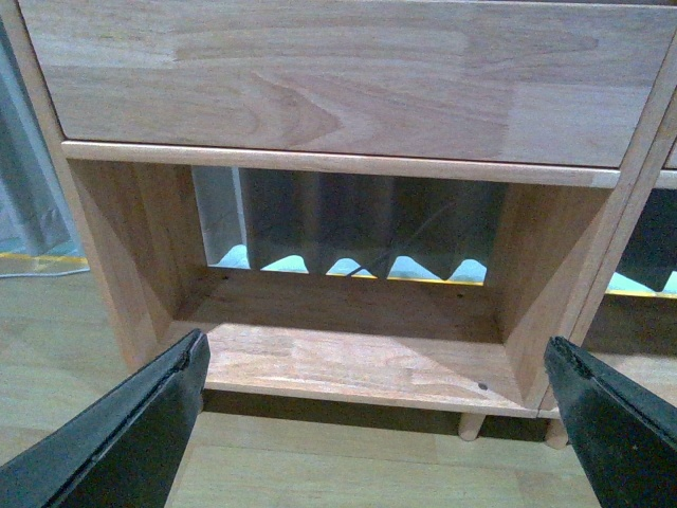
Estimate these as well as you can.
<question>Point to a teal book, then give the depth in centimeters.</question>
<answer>Not found.</answer>
<question>Where in the image do you see a grey curtain, and how far from the camera (in centimeters)?</question>
<answer><26, 212>, 100.7 cm</answer>
